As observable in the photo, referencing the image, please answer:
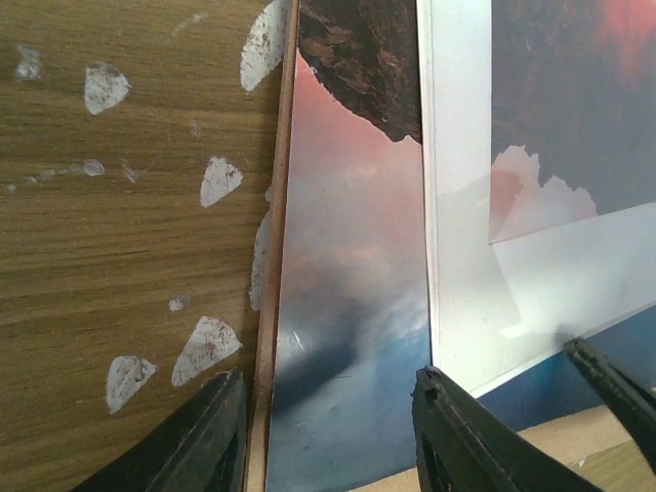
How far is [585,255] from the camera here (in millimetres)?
155

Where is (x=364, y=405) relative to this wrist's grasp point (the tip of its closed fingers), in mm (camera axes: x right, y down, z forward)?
(10, 9, 16)

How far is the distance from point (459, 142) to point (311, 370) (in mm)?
75

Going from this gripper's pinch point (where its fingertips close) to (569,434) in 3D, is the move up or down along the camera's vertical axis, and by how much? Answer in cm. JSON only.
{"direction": "down", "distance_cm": 4.4}

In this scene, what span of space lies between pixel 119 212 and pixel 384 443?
95 mm

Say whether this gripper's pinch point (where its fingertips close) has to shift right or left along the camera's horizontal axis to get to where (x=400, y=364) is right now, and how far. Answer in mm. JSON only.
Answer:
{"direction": "right", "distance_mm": 20}

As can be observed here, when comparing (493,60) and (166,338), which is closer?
(166,338)

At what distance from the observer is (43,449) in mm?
79

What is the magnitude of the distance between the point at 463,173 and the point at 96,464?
116 mm

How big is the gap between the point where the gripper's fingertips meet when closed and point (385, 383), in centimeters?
2.5

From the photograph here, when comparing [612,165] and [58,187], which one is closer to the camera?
[58,187]

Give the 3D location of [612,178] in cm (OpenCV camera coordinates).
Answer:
(11.3, -2.8, 15.7)

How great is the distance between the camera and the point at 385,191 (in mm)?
105

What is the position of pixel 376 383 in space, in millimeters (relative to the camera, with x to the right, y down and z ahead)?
(14, 37, 113)

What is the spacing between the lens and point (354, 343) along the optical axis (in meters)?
0.107

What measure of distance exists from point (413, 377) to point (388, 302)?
0.026 m

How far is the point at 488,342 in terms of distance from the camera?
0.133m

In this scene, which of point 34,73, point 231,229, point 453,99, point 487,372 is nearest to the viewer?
point 34,73

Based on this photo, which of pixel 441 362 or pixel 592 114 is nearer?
pixel 441 362

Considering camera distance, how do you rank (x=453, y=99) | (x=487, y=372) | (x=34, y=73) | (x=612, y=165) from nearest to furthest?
(x=34, y=73) < (x=453, y=99) < (x=487, y=372) < (x=612, y=165)

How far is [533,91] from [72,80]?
0.126 metres

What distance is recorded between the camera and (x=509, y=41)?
0.119 metres

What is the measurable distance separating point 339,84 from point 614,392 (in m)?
0.133

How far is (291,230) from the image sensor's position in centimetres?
9.4

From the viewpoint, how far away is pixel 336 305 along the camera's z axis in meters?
0.103

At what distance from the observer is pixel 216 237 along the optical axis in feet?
0.293

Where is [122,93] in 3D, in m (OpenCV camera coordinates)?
(-0.039, -0.030, 0.077)
